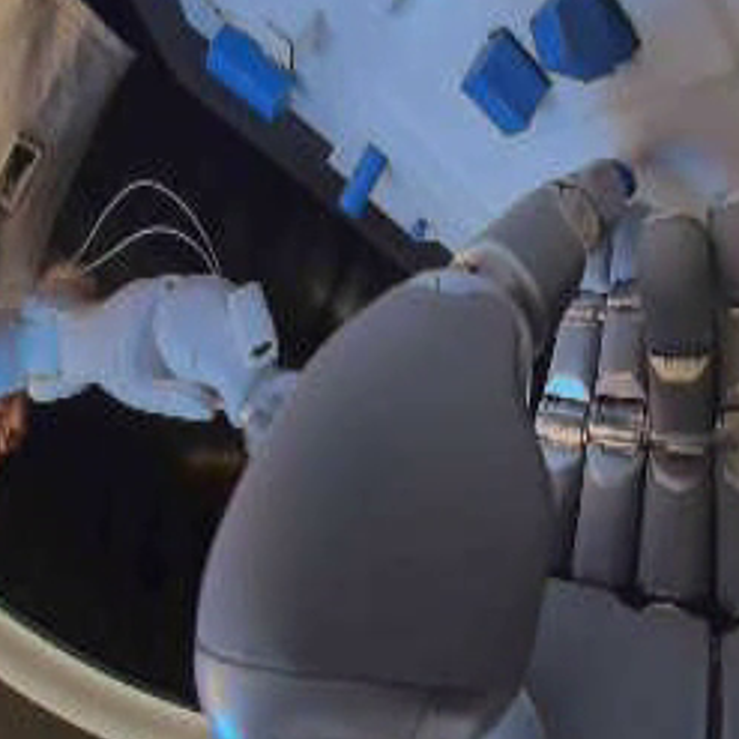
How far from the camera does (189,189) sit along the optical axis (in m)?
0.648

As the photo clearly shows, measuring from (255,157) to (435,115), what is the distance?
548 millimetres

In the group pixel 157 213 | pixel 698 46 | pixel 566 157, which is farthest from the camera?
pixel 157 213

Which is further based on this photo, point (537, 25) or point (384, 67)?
point (384, 67)

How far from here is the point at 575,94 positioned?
99mm

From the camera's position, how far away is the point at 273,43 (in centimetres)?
18.2

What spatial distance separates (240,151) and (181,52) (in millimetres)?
194

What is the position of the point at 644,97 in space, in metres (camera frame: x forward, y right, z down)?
(0.083, 0.074, -0.063)

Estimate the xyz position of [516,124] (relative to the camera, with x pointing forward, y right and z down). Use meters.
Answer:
(0.104, 0.041, -0.059)

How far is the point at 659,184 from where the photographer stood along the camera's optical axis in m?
0.106

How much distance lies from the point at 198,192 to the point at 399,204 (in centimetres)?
47.5

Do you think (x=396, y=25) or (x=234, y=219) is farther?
(x=234, y=219)

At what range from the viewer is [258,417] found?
33.6 cm

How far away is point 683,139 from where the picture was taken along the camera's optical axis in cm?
8.3

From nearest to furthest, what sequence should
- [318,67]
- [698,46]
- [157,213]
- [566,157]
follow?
[698,46], [566,157], [318,67], [157,213]

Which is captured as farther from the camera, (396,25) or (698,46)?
(396,25)

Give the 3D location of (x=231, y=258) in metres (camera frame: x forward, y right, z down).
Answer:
(0.735, -0.261, -0.158)

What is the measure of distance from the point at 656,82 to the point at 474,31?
0.064 metres

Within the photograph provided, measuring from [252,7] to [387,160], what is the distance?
11.1cm

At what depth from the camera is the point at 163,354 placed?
35.2 cm

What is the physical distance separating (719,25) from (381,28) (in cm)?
13.2

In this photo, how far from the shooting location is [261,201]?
697 mm

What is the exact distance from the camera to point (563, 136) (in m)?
0.123
